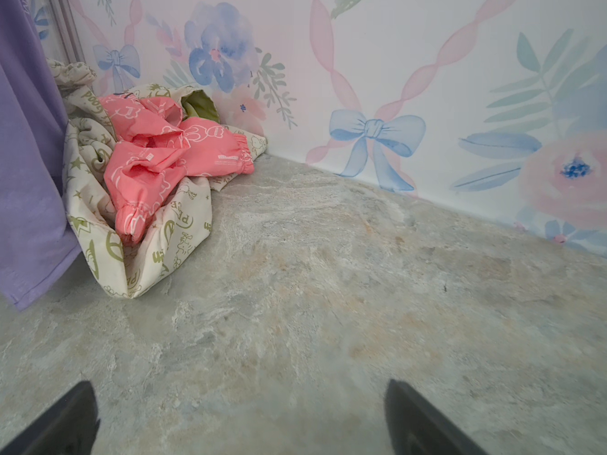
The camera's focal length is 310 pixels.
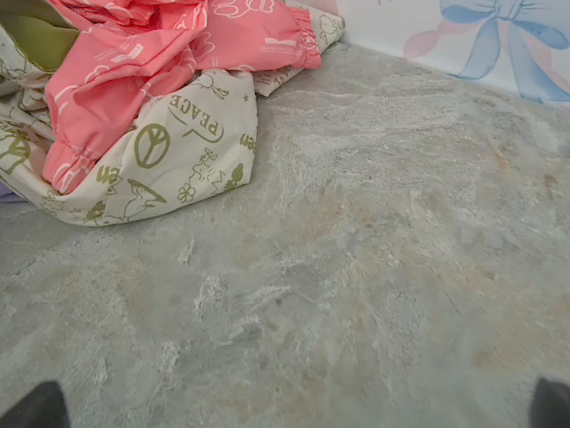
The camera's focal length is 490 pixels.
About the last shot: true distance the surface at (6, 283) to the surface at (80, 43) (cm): 16.7
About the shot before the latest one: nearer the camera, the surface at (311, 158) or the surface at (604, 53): surface at (604, 53)
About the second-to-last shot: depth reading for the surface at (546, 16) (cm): 39.8
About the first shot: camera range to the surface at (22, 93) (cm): 23.2
